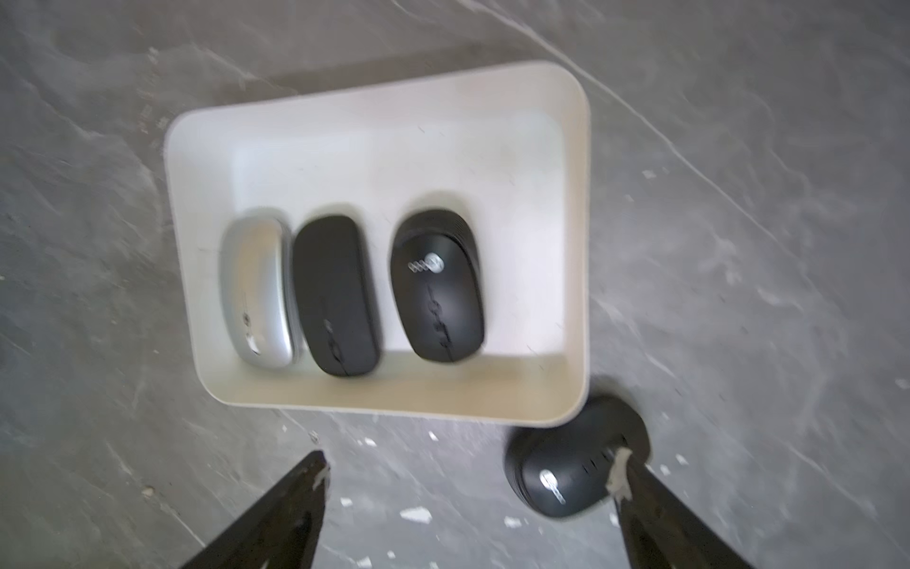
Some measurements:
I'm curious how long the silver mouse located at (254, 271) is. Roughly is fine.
114mm
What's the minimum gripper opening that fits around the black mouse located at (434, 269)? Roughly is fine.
57mm
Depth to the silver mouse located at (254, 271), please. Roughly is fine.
240mm
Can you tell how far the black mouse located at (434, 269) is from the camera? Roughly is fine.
200mm
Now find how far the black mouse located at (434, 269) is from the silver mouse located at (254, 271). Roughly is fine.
144mm
